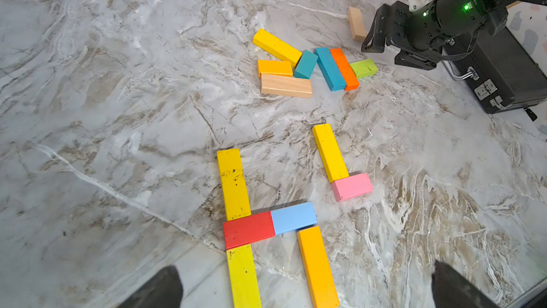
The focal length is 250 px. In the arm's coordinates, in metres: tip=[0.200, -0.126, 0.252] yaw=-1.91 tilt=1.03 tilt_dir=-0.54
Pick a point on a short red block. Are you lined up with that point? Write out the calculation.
Short red block: pixel (253, 228)
Where the gripper would land, going straight down: (241, 288)
Error right in the picture ≈ 0.007 m
Error up in the picture ≈ 0.060 m
Picture right, in the arm's axes = (cos(yaw), sin(yaw)) = (cos(-1.91), sin(-1.91)) = (-0.333, -0.943)
Picture up, in the arm's axes = (-sin(yaw), cos(yaw)) = (0.943, -0.333)
Move = error right × picture right + error up × picture up = 0.007 × (-0.333, -0.943) + 0.060 × (0.943, -0.333) = (0.054, -0.027) m
Goal = tip + move = (0.200, -0.126) + (0.054, -0.027) = (0.254, -0.153) m
Length of the move = √(0.054² + (-0.027)²) = 0.060 m
Lined up (within 0.02 m)? 0.060 ≥ 0.02, so no
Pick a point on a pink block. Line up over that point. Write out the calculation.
Pink block: pixel (348, 187)
Where the gripper would land, going straight down: (241, 288)
Error right in the picture ≈ 0.142 m
Error up in the picture ≈ 0.122 m
Picture right, in the arm's axes = (cos(yaw), sin(yaw)) = (cos(-1.91), sin(-1.91)) = (-0.333, -0.943)
Picture up, in the arm's axes = (-sin(yaw), cos(yaw)) = (0.943, -0.333)
Move = error right × picture right + error up × picture up = 0.142 × (-0.333, -0.943) + 0.122 × (0.943, -0.333) = (0.068, -0.175) m
Goal = tip + move = (0.200, -0.126) + (0.068, -0.175) = (0.268, -0.301) m
Length of the move = √(0.068² + (-0.175)²) = 0.188 m
Lined up already (within 0.02 m)? 0.188 ≥ 0.02, so no
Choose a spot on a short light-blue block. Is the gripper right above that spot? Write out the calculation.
Short light-blue block: pixel (296, 217)
Where the gripper would land, going straight down: (241, 288)
Error right in the picture ≈ 0.061 m
Error up in the picture ≈ 0.076 m
Picture right, in the arm's axes = (cos(yaw), sin(yaw)) = (cos(-1.91), sin(-1.91)) = (-0.333, -0.943)
Picture up, in the arm's axes = (-sin(yaw), cos(yaw)) = (0.943, -0.333)
Move = error right × picture right + error up × picture up = 0.061 × (-0.333, -0.943) + 0.076 × (0.943, -0.333) = (0.051, -0.083) m
Goal = tip + move = (0.200, -0.126) + (0.051, -0.083) = (0.251, -0.209) m
Length of the move = √(0.051² + (-0.083)²) = 0.097 m
Lined up (within 0.02 m)? 0.097 ≥ 0.02, so no
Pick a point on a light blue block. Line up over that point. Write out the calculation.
Light blue block: pixel (308, 60)
Where the gripper would land, going straight down: (241, 288)
Error right in the picture ≈ 0.080 m
Error up in the picture ≈ 0.345 m
Picture right, in the arm's axes = (cos(yaw), sin(yaw)) = (cos(-1.91), sin(-1.91)) = (-0.333, -0.943)
Picture up, in the arm's axes = (-sin(yaw), cos(yaw)) = (0.943, -0.333)
Move = error right × picture right + error up × picture up = 0.080 × (-0.333, -0.943) + 0.345 × (0.943, -0.333) = (0.299, -0.190) m
Goal = tip + move = (0.200, -0.126) + (0.299, -0.190) = (0.499, -0.316) m
Length of the move = √(0.299² + (-0.190)²) = 0.354 m
Lined up already (within 0.02 m)? 0.354 ≥ 0.02, so no
